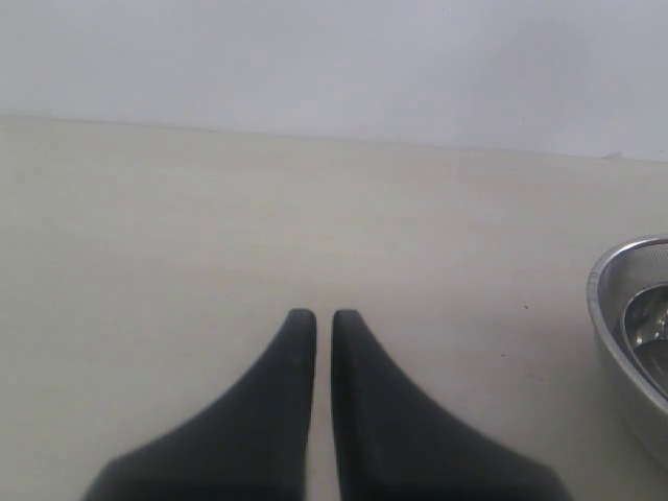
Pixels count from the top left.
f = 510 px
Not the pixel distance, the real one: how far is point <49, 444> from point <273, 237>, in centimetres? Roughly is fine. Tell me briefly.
24 centimeters
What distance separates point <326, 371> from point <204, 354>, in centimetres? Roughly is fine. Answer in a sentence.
My estimate is 9 centimeters.
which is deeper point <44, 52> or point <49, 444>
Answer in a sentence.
The farther one is point <44, 52>.
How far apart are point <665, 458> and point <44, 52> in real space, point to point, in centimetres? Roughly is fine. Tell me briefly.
72 centimeters
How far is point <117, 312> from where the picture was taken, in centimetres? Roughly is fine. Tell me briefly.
About 39 centimeters.
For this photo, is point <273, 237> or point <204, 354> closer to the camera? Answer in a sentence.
Point <204, 354> is nearer.
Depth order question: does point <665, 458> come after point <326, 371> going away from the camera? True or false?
False.
